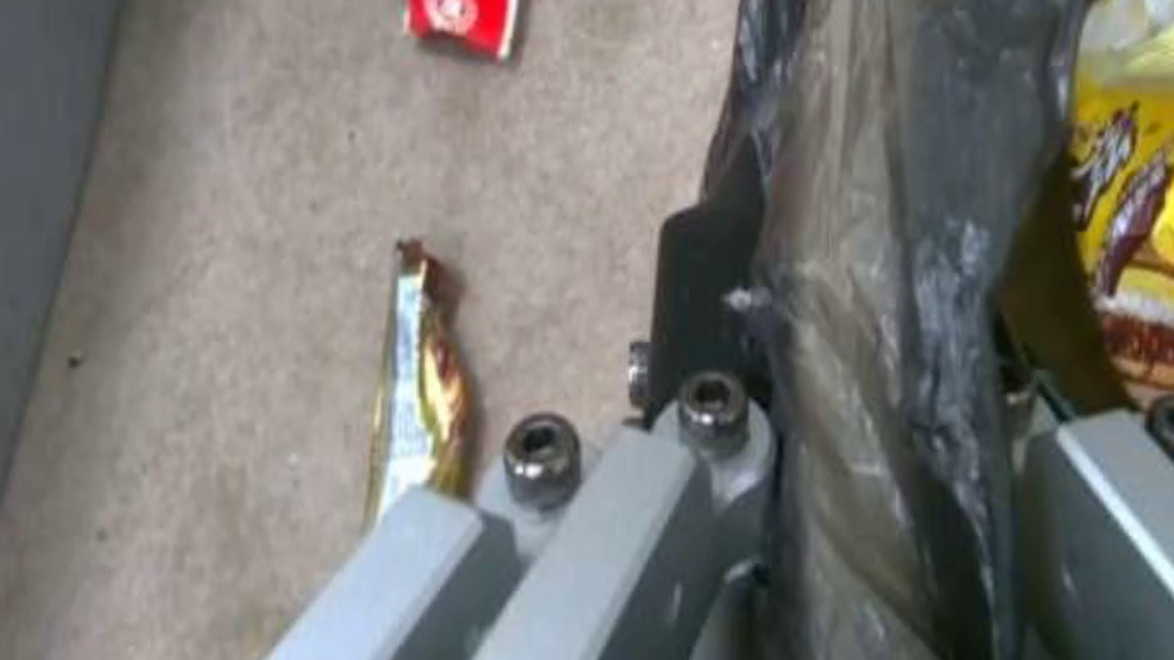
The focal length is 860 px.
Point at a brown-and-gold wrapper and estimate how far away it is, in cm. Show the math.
Pixel: (423, 380)
Opposite edges: (385, 383), (469, 387)
Size in the image = √((469 - 385)² + (387 - 383)²) = 84 px
Physical size ≈ 5.7 cm
Depth = focal length × physical size / size in the image = 860 × 5.7 / 84 = 58.4 cm
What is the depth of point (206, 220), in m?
0.692
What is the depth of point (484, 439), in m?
0.564
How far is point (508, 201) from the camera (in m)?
0.648
